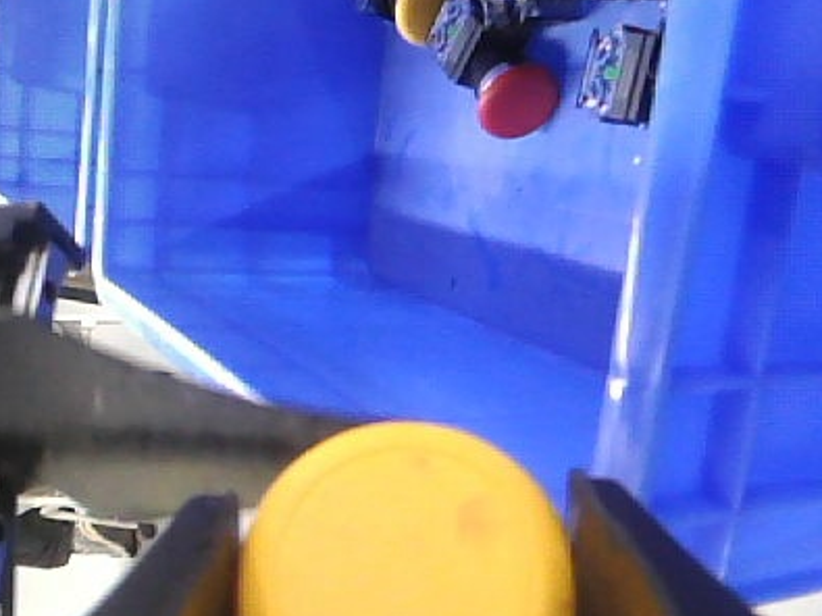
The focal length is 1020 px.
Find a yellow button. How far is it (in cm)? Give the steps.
Pixel: (408, 598)
Edge pixels: (240, 598), (573, 598)
Span in the image = 573 - 240 = 333 px
Real span: about 3.3 cm
Distance from the camera = focal length * real span / span in the image = 1020 * 3.3 / 333 = 10.1 cm
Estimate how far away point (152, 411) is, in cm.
16.2
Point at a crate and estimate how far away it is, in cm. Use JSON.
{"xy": [244, 80], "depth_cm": 53.0}
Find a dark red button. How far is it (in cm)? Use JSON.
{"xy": [515, 103], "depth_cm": 42.9}
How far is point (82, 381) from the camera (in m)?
0.164
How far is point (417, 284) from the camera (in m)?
0.528
